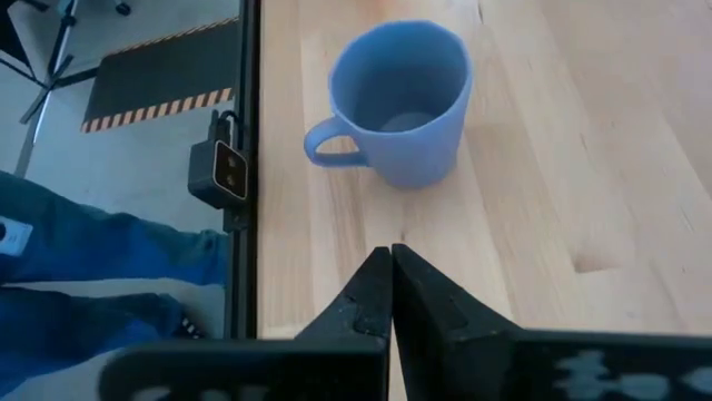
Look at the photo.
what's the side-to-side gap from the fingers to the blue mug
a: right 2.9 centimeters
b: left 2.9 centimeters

a

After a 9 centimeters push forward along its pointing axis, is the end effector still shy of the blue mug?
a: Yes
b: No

a

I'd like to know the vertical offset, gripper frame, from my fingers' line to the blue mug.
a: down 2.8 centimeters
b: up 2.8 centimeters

b

